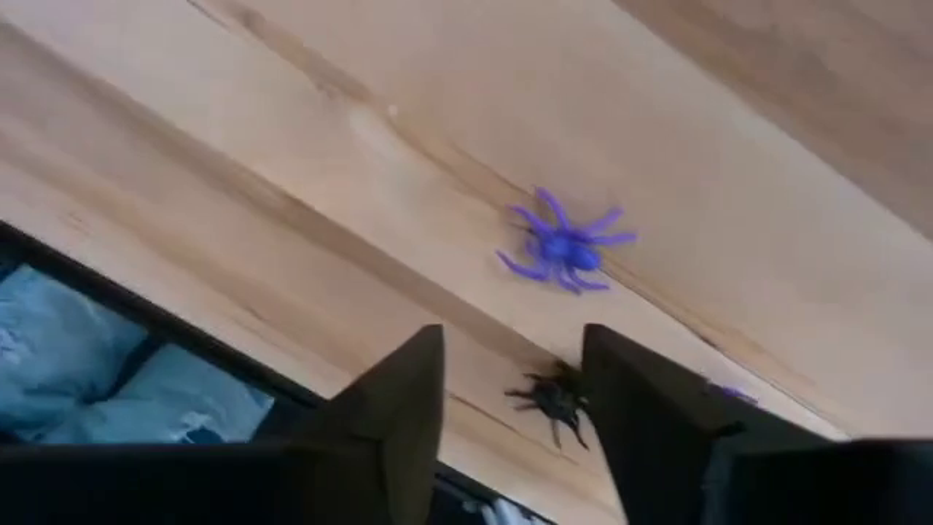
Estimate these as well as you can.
Could you work out the full three-part move from my fingertips to the purple spider near <566, 250> (centimeters)? No need to be exact. That's 1 centimeter to the right, 2 centimeters up and 2 centimeters forward.
I need the offset from my fingertips to the black spider near <551, 400> along my own left/right, up/down and forward/back axes. (Unit: centimeters) No need to be exact. Shift 2 centimeters to the right, 5 centimeters down and 4 centimeters forward.
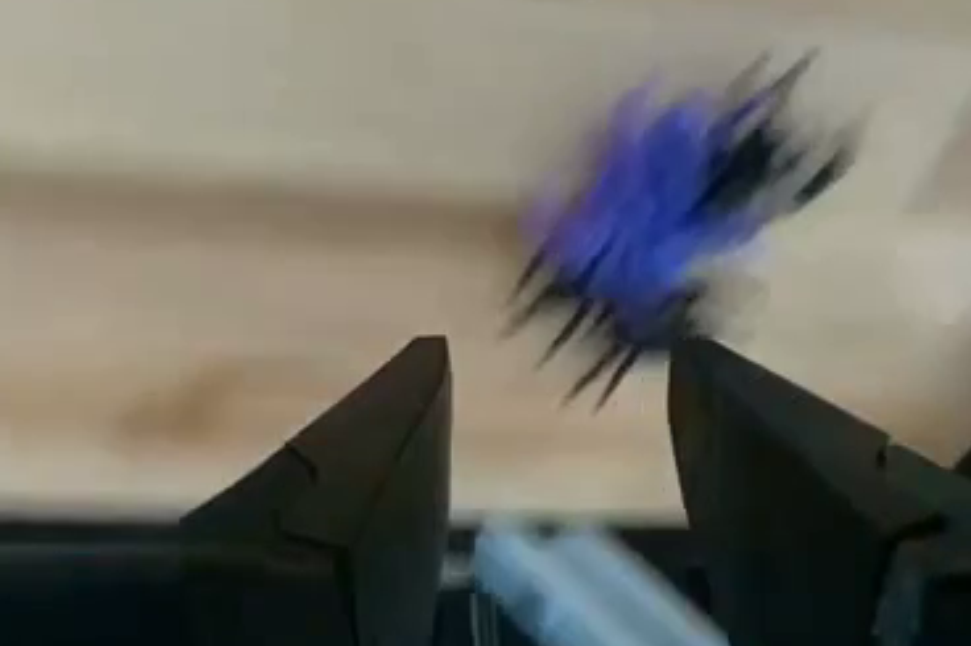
Could you work out the full three-part move from my fingertips to the purple spider trinket near <668, 217> (centimeters)? No need to be exact. That's 2 centimeters to the right, 1 centimeter up and 3 centimeters forward.
